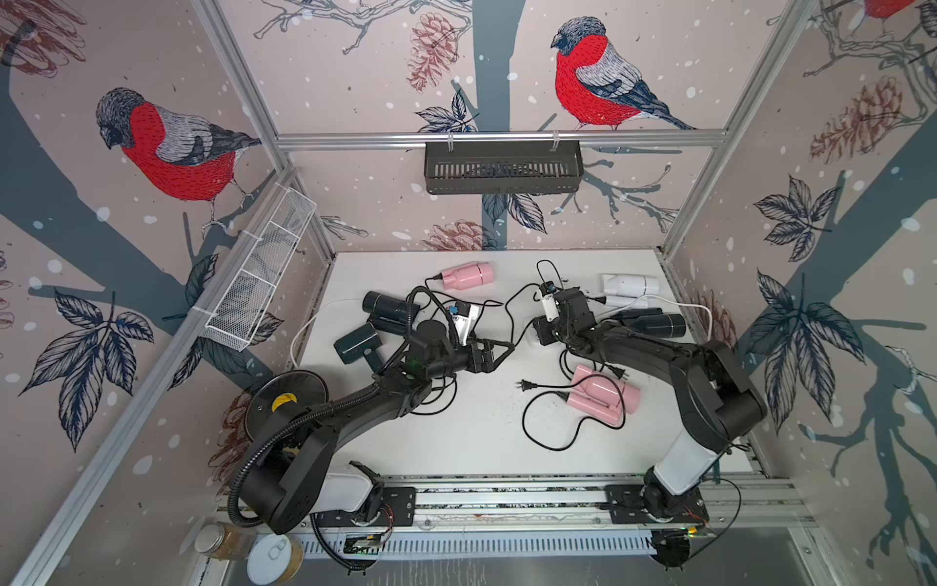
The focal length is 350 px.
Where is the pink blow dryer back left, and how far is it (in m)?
(464, 277), 1.088 m
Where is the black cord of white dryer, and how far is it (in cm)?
(563, 279), 115.8 cm
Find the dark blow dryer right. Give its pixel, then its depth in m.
(655, 323), 0.969 m
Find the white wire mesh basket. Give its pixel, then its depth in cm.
(289, 215), 105.1 cm
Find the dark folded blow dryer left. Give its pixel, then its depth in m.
(394, 315), 1.012 m
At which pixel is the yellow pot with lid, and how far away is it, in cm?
(280, 399), 75.5 cm
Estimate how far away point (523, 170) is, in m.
1.067
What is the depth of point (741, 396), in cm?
48.7
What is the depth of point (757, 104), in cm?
86.1
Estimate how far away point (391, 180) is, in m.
1.072
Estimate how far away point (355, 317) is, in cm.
106.3
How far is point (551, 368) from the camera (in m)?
0.949
